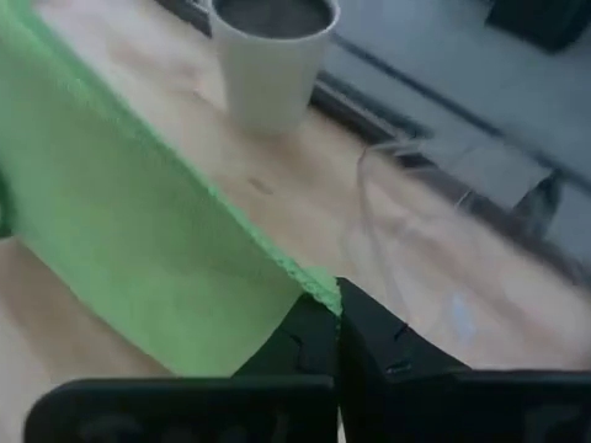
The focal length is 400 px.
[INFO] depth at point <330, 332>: 7 cm
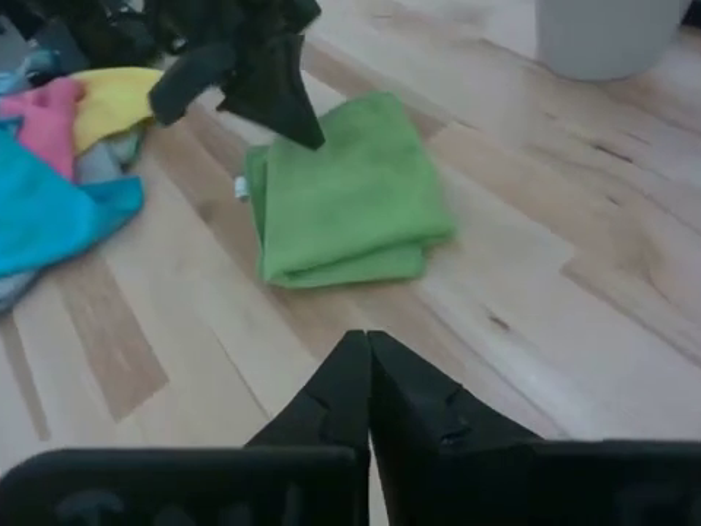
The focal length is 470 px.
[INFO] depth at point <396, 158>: 36 cm
